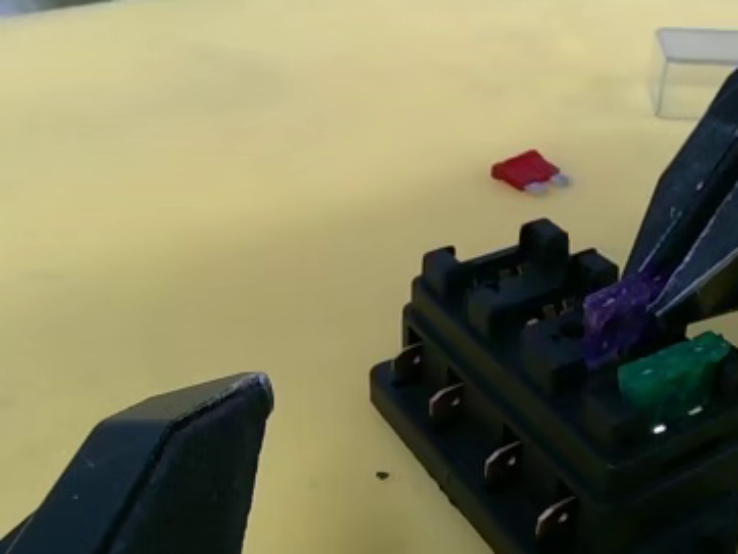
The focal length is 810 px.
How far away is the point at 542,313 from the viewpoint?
143 millimetres

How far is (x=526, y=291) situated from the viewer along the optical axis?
0.144m

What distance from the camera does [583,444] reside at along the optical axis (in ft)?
0.375

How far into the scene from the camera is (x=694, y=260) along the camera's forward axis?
11.7 centimetres

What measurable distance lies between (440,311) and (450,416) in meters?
0.019

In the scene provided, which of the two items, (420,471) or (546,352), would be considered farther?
(420,471)

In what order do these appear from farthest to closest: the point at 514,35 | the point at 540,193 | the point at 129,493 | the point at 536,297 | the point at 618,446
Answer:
the point at 514,35 → the point at 540,193 → the point at 536,297 → the point at 618,446 → the point at 129,493

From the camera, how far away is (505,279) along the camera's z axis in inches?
5.96

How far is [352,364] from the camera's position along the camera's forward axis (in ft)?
0.592

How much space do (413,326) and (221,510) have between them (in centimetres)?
7.5

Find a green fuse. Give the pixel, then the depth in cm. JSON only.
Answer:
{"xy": [675, 375], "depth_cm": 11.3}

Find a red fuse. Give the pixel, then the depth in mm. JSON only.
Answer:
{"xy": [524, 168], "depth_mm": 248}

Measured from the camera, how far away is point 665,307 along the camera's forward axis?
0.119m

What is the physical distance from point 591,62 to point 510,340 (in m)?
0.230

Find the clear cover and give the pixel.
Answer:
[718, 64]

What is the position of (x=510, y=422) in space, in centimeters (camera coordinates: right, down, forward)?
(2.3, 2.4, 12.9)

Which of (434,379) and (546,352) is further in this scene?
(434,379)

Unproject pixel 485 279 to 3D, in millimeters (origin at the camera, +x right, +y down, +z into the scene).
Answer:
(23, 0, 154)

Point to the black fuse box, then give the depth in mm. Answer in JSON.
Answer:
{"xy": [512, 430], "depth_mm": 129}

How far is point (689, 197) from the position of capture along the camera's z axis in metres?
0.122
